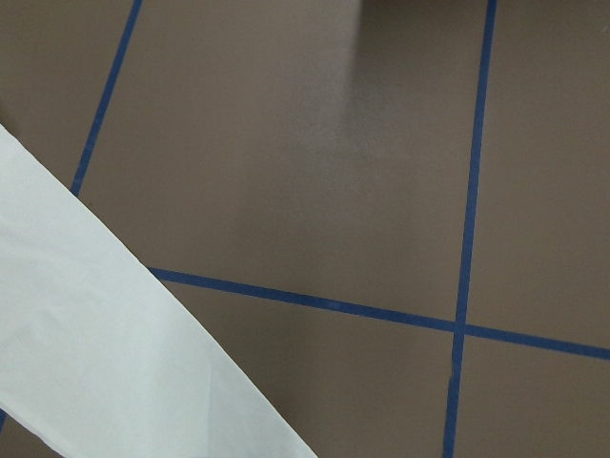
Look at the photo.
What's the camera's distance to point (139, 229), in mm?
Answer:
Close to 434 mm.
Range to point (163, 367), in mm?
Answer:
Approximately 400 mm.
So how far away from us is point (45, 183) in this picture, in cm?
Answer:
The camera is 44.5 cm from point (45, 183).
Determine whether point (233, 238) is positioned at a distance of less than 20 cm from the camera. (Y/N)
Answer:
N
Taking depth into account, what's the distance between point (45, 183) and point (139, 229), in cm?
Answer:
It's about 11.1 cm.
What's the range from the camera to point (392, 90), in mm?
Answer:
Approximately 473 mm.
